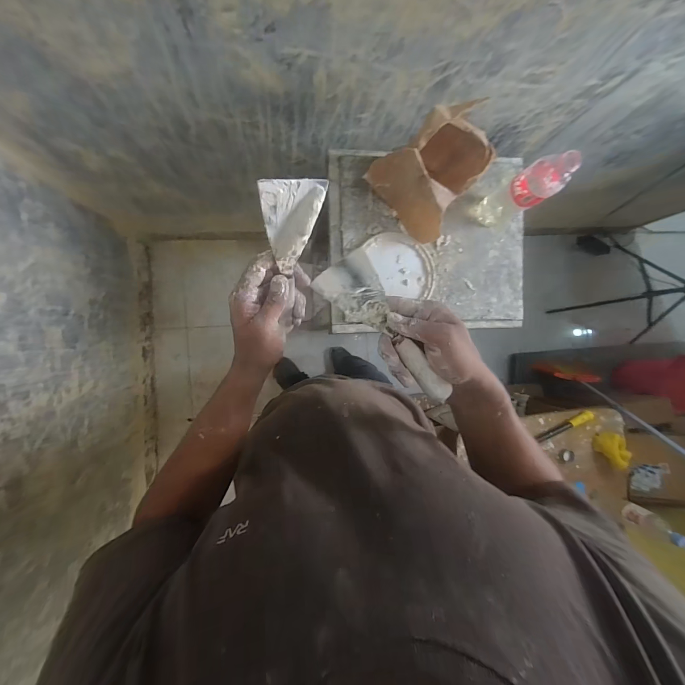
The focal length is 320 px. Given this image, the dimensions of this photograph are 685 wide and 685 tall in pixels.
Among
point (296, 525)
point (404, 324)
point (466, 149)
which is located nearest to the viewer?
point (296, 525)

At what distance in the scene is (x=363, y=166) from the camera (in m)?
0.667

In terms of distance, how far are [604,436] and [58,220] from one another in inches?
68.33

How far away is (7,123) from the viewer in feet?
2.114

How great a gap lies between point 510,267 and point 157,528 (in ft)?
2.593

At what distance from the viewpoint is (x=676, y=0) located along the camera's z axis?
1.565ft

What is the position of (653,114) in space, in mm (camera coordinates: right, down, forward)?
(728, -532, 738)

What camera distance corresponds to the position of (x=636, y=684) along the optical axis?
0.162 metres

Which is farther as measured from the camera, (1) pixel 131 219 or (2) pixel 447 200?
(1) pixel 131 219

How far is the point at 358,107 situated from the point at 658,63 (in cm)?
55.9

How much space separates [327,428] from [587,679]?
0.250m

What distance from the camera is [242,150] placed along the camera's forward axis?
2.570 ft

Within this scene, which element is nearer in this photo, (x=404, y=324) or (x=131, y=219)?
(x=404, y=324)

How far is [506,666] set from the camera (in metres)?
0.154

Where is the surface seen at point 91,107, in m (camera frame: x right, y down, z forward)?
(-0.488, -0.456, 0.613)

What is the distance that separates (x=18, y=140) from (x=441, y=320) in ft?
3.226

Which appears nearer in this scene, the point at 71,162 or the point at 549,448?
the point at 71,162

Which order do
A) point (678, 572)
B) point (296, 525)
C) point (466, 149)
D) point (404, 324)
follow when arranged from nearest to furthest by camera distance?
1. point (296, 525)
2. point (404, 324)
3. point (466, 149)
4. point (678, 572)

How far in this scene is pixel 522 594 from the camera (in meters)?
0.186

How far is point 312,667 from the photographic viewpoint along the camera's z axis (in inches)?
6.23

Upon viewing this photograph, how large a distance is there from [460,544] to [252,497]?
0.172 m

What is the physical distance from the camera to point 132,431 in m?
1.210

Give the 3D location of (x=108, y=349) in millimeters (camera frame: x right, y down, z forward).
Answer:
(-784, 23, 1057)
